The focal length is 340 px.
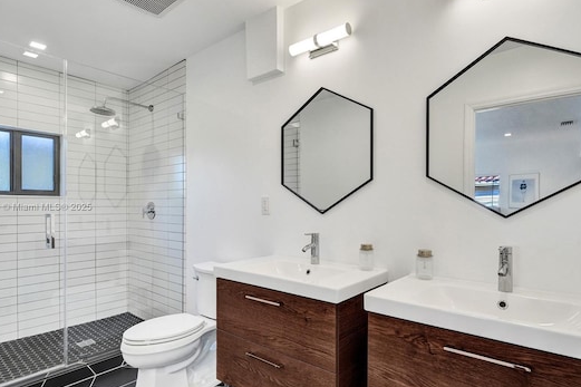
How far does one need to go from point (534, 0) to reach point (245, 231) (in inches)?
76.9

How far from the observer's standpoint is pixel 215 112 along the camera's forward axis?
265 centimetres

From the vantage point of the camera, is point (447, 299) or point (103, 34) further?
point (103, 34)

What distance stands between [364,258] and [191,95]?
2.06 metres

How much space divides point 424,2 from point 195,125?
1.90 m

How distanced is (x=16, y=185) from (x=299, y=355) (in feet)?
9.15

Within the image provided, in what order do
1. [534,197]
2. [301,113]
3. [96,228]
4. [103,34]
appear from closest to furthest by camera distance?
[534,197] < [301,113] < [103,34] < [96,228]

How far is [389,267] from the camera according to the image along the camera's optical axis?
5.46 ft

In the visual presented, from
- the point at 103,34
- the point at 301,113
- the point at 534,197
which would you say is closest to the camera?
the point at 534,197

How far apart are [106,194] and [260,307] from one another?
94.1 inches

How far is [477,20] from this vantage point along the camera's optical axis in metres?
1.44

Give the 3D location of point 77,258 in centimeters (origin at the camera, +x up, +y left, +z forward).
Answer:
(-59, 192, 312)

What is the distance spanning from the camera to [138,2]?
7.00 feet

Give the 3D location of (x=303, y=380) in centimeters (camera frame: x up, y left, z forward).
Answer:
(-80, -6, 140)

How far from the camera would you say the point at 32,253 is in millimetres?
2958

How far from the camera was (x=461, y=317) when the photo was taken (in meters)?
1.01

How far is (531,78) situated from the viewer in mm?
1313

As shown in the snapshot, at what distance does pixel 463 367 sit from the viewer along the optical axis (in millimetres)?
1004

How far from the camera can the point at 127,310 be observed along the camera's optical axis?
11.3 feet

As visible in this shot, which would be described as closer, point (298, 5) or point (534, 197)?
point (534, 197)

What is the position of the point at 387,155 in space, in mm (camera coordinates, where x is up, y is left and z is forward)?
(191, -496, 1702)

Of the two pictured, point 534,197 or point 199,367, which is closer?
point 534,197

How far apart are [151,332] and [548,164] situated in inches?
84.7
